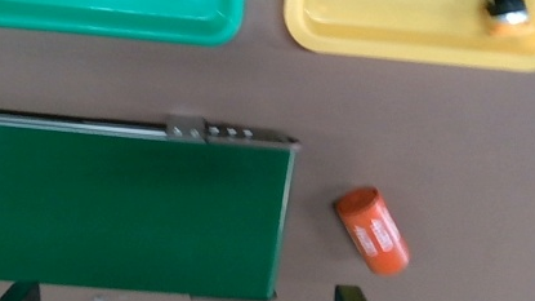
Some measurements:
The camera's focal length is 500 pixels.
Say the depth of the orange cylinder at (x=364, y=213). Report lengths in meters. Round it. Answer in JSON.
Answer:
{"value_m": 0.48}
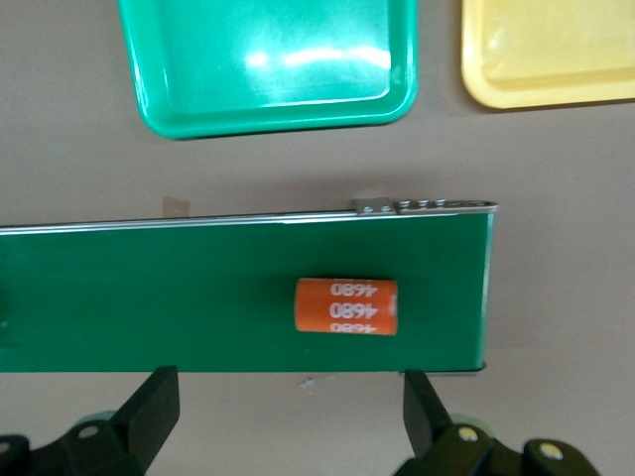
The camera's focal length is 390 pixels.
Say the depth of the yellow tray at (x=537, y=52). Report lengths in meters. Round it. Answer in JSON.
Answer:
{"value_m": 0.33}
